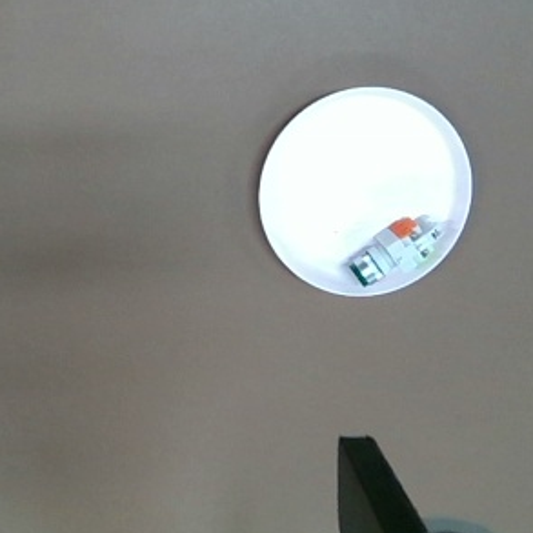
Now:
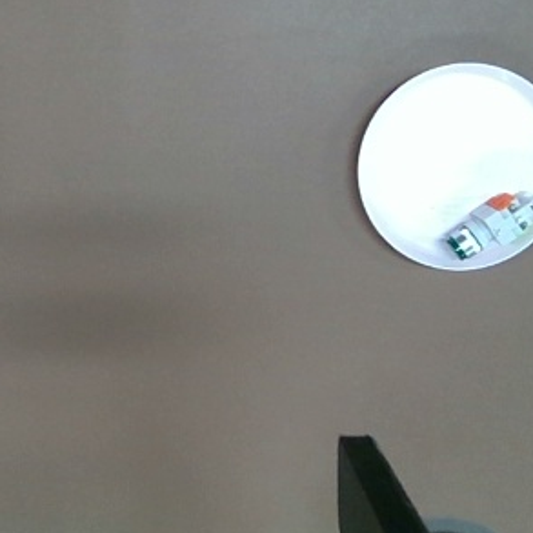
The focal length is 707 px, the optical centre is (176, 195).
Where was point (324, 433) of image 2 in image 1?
[236, 457]
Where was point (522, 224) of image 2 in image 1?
[424, 252]
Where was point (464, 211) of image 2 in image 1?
[367, 236]
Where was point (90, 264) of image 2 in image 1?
out of view
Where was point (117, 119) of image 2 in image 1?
[6, 144]
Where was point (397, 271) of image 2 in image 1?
[301, 296]
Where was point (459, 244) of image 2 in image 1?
[361, 271]
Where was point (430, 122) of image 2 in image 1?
[333, 146]
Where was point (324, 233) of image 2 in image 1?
[227, 259]
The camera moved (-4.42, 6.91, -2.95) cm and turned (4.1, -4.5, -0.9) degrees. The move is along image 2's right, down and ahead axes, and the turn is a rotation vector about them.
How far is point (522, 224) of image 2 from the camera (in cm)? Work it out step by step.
In image 1: (424, 252)
Lens distortion: small
Corrected for the turn = (424, 252) rotated by (-4.1, 4.5, 0.9) degrees = (489, 310)
Parallax in y = 310 − 224 = 86 px
Pixels from centre = 310 − 195 = 115 px
Depth = (focal length × move down − pixels from centre × move ahead) ÷ parallax = (707 × 6.91 − 115 × (-2.95)) ÷ 86 = (4885.37 − (-339.25)) ÷ 86 = 5224.62 ÷ 86 = 60.8 cm
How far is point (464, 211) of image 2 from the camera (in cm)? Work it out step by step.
In image 1: (367, 236)
Lens distortion: small
Corrected for the turn = (367, 236) rotated by (-4.1, 4.5, 0.9) degrees = (429, 292)
Parallax in y = 292 − 211 = 81 px
Pixels from centre = 292 − 195 = 97 px
Depth = (focal length × move down − pixels from centre × move ahead) ÷ parallax = (707 × 6.91 − 97 × (-2.95)) ÷ 81 = (4885.37 − (-286.15)) ÷ 81 = 5171.52 ÷ 81 = 63.8 cm
